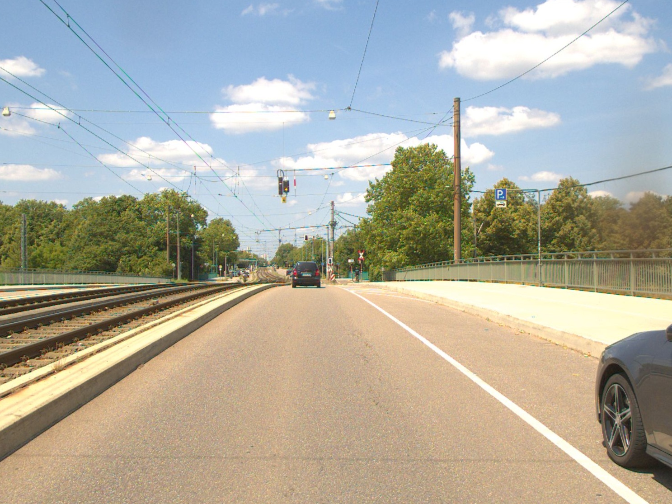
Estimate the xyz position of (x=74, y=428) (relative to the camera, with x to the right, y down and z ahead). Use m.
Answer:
(-2.23, 1.44, 6.22)

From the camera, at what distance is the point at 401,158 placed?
7825 cm

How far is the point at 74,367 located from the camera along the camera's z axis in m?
8.16

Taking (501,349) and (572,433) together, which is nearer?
(572,433)

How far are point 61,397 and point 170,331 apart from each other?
5.38 meters

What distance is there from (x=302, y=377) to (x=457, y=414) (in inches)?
96.2

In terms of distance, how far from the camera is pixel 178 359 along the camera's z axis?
10225 mm

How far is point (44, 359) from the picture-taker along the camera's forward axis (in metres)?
9.39

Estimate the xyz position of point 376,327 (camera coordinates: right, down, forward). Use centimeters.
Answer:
(86, 150, 1531)

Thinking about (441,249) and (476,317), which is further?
(441,249)

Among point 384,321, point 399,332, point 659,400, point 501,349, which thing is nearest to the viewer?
point 659,400

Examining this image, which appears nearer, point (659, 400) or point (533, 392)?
point (659, 400)

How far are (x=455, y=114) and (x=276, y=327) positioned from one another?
114ft

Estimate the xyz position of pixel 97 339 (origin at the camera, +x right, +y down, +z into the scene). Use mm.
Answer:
(-3791, 1325, 11594)

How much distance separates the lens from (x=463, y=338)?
43.4ft

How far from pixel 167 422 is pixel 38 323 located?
8363mm

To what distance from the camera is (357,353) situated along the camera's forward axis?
11215mm

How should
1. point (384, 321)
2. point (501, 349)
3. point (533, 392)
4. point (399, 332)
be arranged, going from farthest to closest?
point (384, 321) → point (399, 332) → point (501, 349) → point (533, 392)

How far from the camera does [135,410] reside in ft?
22.6

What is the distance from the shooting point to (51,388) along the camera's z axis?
696 cm

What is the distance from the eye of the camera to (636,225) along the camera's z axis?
77489 millimetres

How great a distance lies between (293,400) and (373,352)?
3.86 m

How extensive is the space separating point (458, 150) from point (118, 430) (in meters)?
42.8
